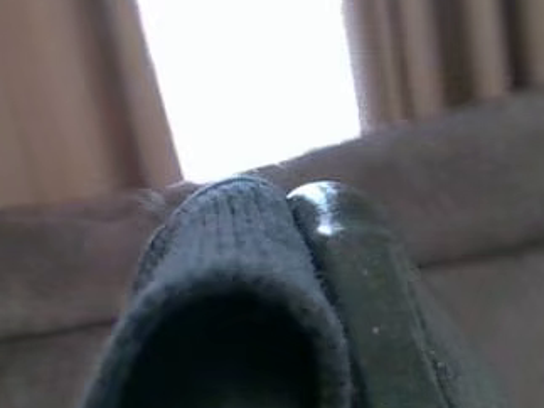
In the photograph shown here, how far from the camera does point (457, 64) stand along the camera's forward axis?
1.159 meters

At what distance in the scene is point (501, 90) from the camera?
3.730 feet

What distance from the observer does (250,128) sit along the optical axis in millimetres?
1246

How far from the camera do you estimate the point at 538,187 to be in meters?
1.005

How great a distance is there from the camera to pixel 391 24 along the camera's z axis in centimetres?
113.9

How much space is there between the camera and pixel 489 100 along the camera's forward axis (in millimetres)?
1101
